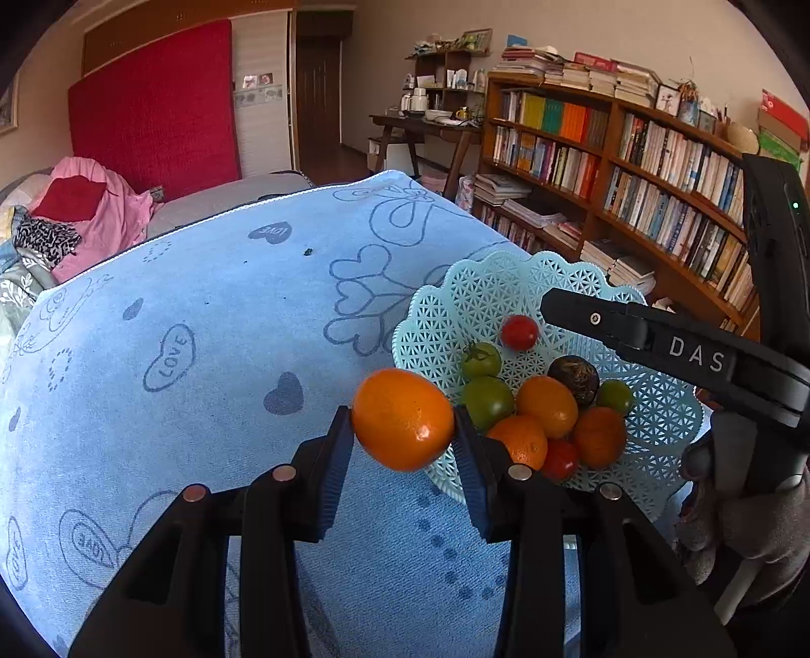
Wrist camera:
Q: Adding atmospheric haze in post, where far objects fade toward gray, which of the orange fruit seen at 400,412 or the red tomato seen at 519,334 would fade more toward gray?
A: The red tomato
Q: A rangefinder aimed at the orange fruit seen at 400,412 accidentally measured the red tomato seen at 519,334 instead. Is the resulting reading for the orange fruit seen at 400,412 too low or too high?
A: Too high
